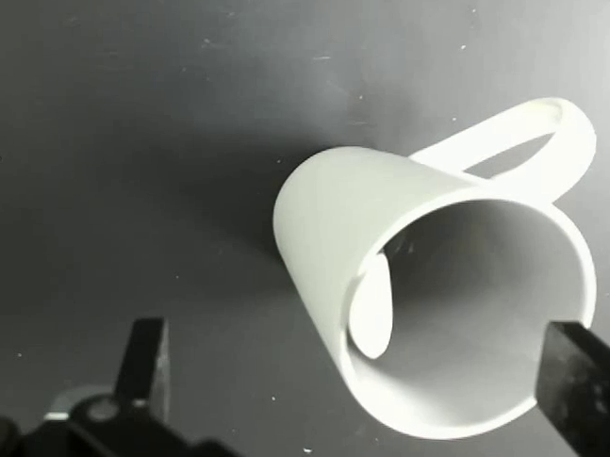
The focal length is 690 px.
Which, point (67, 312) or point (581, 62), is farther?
point (581, 62)

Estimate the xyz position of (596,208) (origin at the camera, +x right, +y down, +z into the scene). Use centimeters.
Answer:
(14.8, -0.9, 37.6)

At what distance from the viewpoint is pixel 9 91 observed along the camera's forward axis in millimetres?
286

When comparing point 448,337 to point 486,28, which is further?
point 486,28

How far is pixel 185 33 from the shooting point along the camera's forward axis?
0.982ft

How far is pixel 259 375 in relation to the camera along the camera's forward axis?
14.01 inches

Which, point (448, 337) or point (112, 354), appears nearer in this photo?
point (448, 337)

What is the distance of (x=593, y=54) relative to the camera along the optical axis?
351 mm

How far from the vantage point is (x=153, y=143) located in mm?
308

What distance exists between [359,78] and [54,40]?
5.35 inches

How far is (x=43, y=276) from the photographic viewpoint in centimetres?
31.2

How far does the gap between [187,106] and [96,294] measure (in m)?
0.10

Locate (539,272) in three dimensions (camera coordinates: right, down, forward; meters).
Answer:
(0.079, 0.016, 0.247)

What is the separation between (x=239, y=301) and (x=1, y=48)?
0.16 meters

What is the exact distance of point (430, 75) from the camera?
334 mm

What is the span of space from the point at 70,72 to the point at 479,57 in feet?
0.61

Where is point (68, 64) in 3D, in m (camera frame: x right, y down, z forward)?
(-0.101, -0.070, 0.290)

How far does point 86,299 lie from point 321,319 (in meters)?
0.14

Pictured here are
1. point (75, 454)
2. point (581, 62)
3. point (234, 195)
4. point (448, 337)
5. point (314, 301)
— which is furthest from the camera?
point (581, 62)

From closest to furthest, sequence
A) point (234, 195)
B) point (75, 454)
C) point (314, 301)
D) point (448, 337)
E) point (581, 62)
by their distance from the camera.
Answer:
point (75, 454)
point (314, 301)
point (448, 337)
point (234, 195)
point (581, 62)

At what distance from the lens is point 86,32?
28.9 cm

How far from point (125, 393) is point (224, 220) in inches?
8.24

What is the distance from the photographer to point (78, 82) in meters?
0.29
